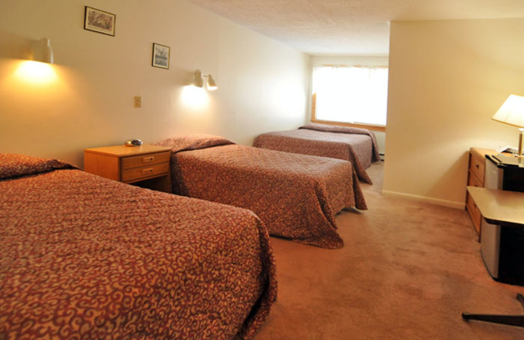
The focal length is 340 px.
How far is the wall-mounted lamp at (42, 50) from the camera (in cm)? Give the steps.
Edges: (44, 37), (44, 62)
Physical size ≈ 18.4 cm
Size in the image = 62 - 37 = 25 px
Distance from the camera = focal length · physical size / size in the image = 340 · 18.4 / 25 = 250.2 cm
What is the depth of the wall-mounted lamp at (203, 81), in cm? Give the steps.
Edges: (193, 79), (218, 86)
Physical size ≈ 30.5 cm
Size in the image = √((218 - 193)² + (86 - 79)²) = 26 px
Distance from the camera = focal length · physical size / size in the image = 340 · 30.5 / 26 = 398.8 cm
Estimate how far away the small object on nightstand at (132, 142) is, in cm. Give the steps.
Edges: (124, 142), (142, 142)
Physical size ≈ 17.9 cm
Size in the image = 142 - 124 = 18 px
Distance from the camera = focal length · physical size / size in the image = 340 · 17.9 / 18 = 338.1 cm
